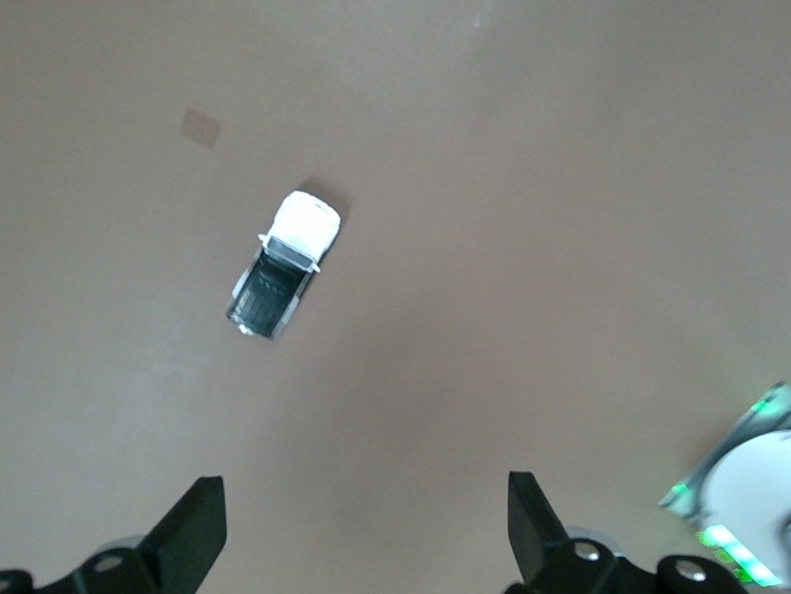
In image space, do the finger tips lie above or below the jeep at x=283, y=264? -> Below.
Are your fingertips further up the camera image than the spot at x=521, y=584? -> Yes.
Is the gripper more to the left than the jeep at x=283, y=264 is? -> no
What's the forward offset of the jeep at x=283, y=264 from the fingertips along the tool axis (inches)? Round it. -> Approximately 10in.
